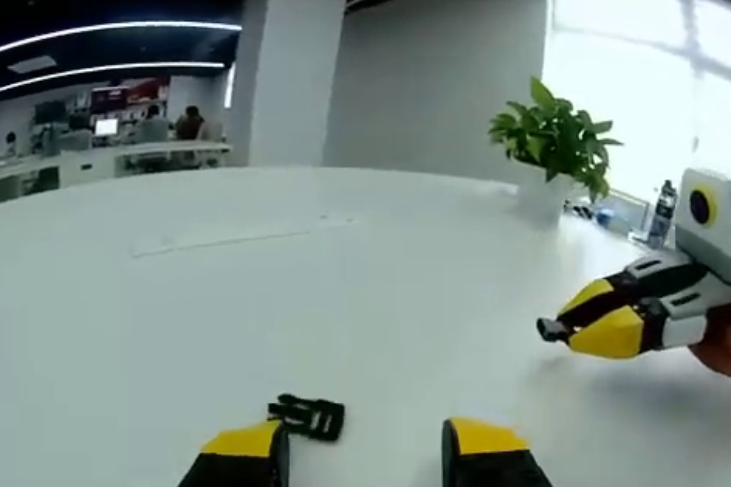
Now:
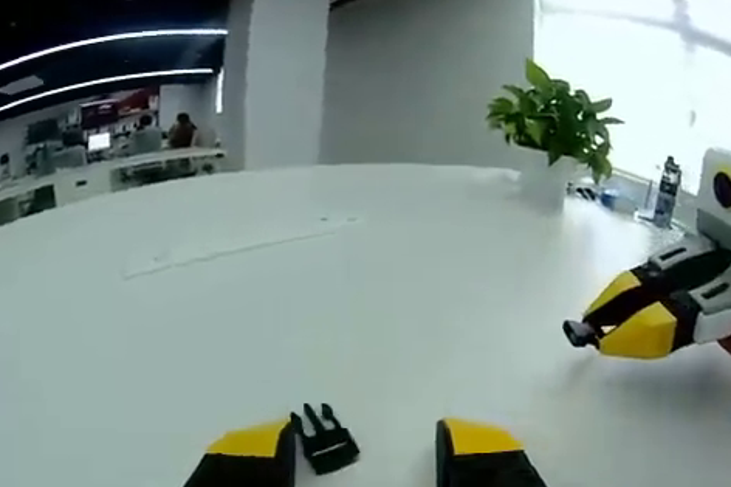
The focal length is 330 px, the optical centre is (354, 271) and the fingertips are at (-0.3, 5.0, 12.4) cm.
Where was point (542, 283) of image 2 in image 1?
[533, 292]
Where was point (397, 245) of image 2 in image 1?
[393, 245]
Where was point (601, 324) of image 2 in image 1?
[574, 324]
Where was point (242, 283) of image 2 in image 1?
[244, 268]
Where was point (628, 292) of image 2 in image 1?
[600, 296]
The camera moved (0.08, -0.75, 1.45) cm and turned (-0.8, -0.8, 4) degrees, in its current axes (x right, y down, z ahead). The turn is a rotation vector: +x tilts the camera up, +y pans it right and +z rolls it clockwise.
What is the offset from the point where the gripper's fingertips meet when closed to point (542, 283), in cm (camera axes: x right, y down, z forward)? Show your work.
Match in image 1: (533, 292)
Lens distortion: too large to triangulate
Estimated depth ≈ 26.7 cm
Right of the camera ≈ 17.2 cm
Down from the camera ≈ 1.1 cm
Offset = (right, down, depth) - fingertips = (17.2, 1.1, 26.7) - (-0.3, 5.0, 12.4) = (17.5, -3.9, 14.3) cm
Is that point where the fingertips would close? no
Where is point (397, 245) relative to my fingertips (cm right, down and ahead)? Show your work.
Match in image 1: (393, 245)
Lens distortion: small
Without the rotation = (393, 245) rotated by (0.8, 0.8, -4) degrees = (396, 237)
Disparity in y = 237 - 245 = -8 px, too small to triangulate
Estimated depth ≈ 32.4 cm
Right of the camera = (x - centre x) × depth / focal length = (397 - 354) × 32.4 / 330 = 4.2 cm
Down from the camera = (y - centre y) × depth / focal length = (245 - 271) × 32.4 / 330 = -2.6 cm
Offset = (right, down, depth) - fingertips = (4.2, -2.6, 32.4) - (-0.3, 5.0, 12.4) = (4.5, -7.6, 20.0) cm
Is that point where the fingertips would close? no
